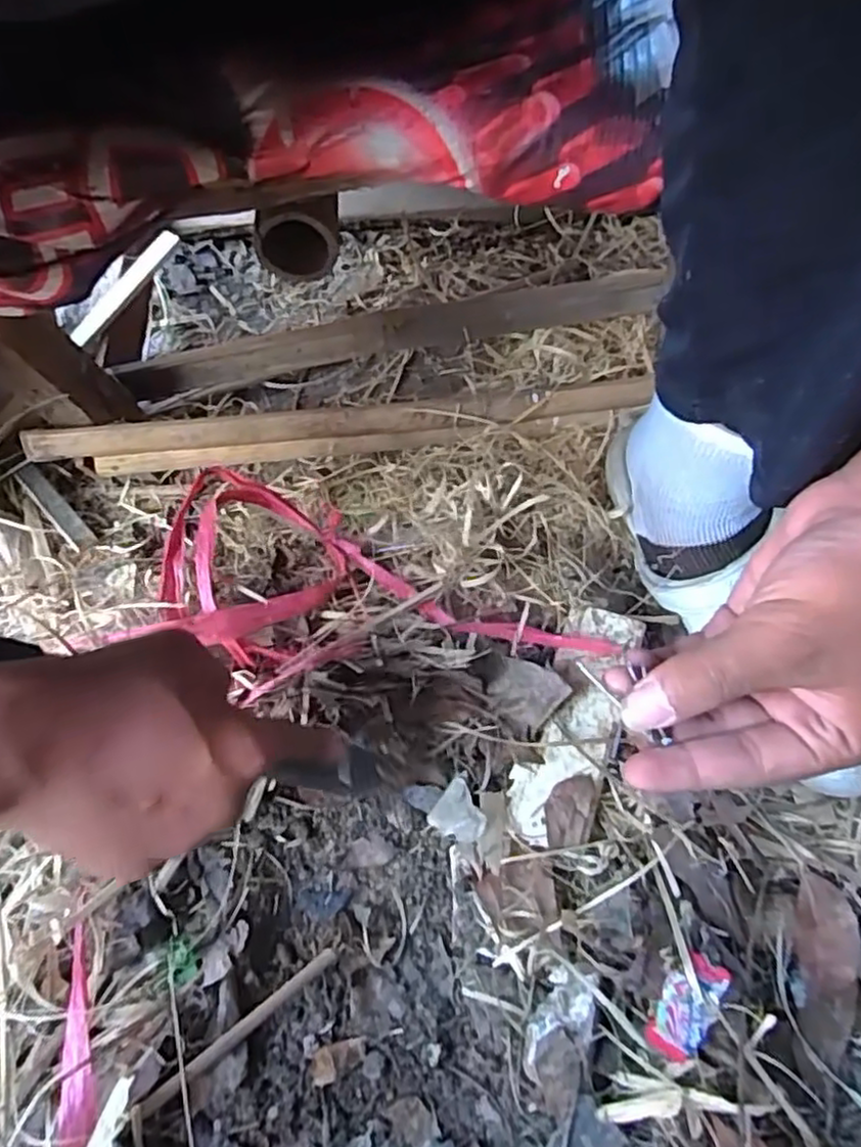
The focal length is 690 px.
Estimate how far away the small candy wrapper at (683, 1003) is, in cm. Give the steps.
Endpoints: (707, 958), (664, 1057)
True size: about 5.1 cm
Size in the image = sqrt((707 - 664)^2 + (1057 - 958)^2) = 108 px
Depth = focal length * true size / size in the image = 690 * 5.1 / 108 = 32.6 cm
